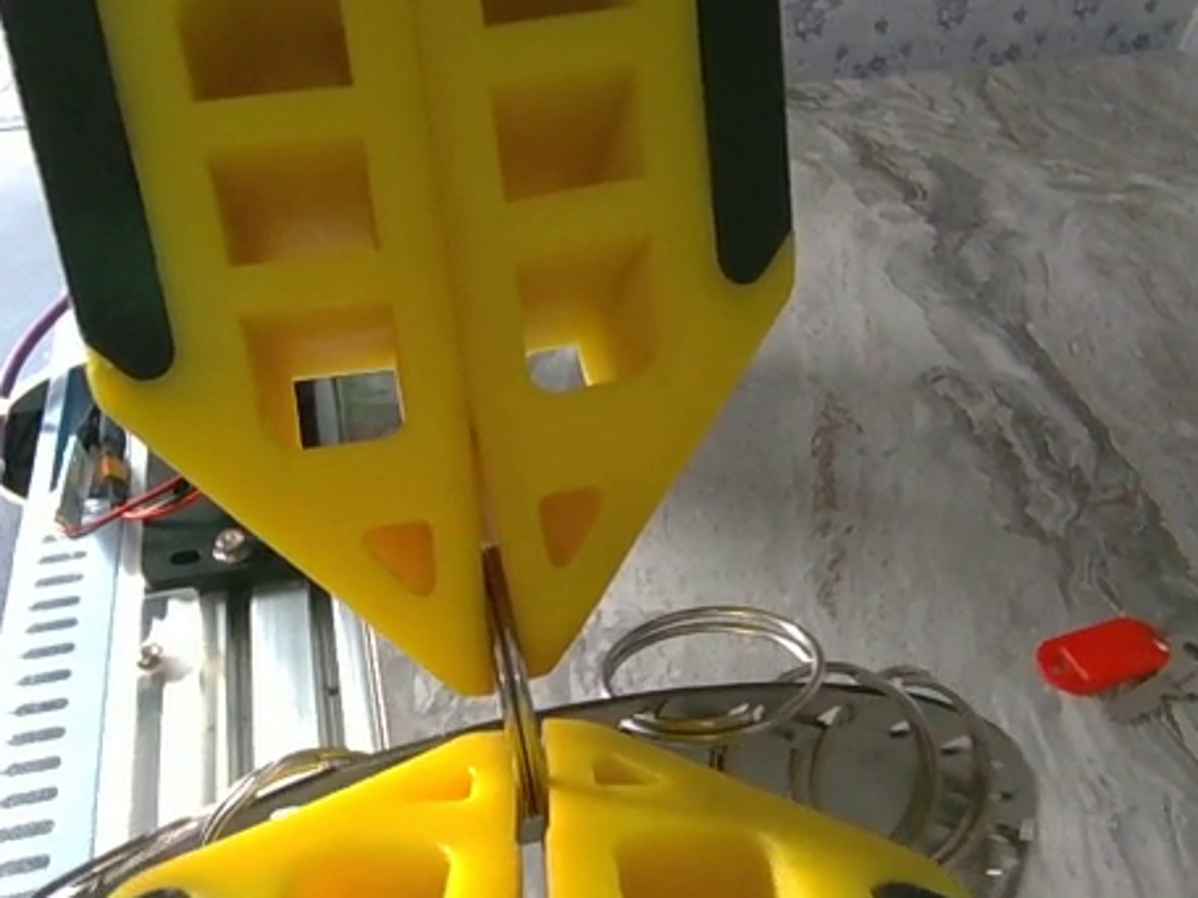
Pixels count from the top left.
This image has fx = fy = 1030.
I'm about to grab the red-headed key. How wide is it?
About 23 mm
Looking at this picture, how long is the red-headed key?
About 47 mm
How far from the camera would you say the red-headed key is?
About 353 mm
